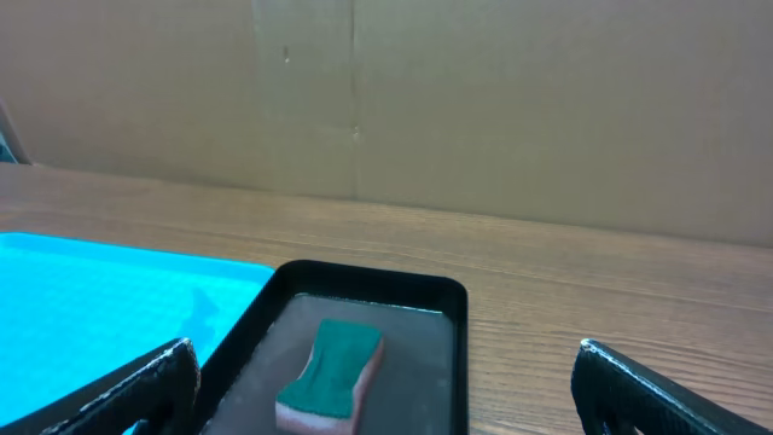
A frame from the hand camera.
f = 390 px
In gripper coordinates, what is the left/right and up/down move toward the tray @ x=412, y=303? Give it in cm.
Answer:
2.8 centimetres to the right, 17.3 centimetres down.
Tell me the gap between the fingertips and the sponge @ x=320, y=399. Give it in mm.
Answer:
About 195 millimetres.
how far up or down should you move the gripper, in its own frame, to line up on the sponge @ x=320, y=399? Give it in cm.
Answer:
15.0 centimetres down.
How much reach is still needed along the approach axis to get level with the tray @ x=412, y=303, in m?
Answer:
About 0.251 metres.
